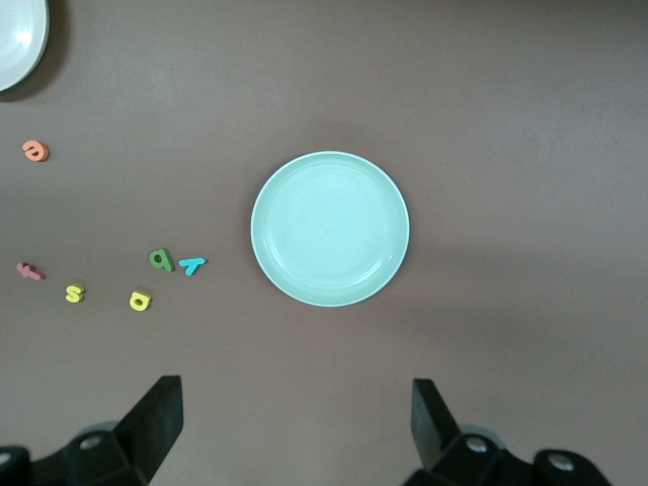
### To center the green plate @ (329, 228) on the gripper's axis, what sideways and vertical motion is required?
right 1.8 centimetres, up 4.0 centimetres

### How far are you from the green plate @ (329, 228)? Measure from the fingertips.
35.5 centimetres

